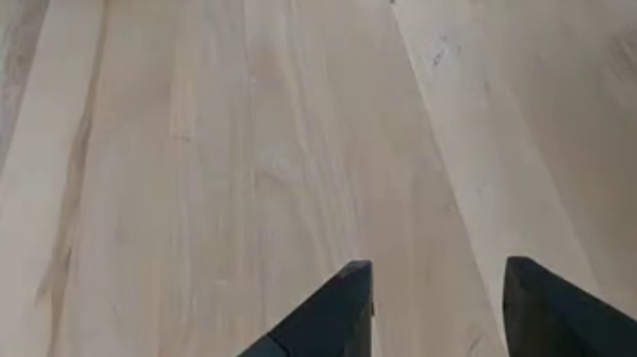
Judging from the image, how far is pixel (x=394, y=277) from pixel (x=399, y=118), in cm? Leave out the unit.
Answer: 9.4
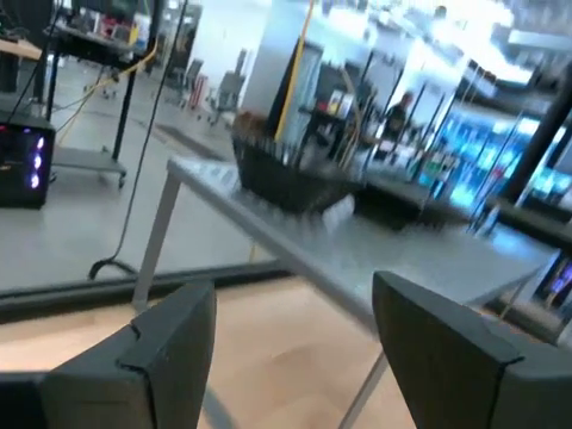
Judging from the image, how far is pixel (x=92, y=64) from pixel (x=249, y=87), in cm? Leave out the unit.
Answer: 310.0
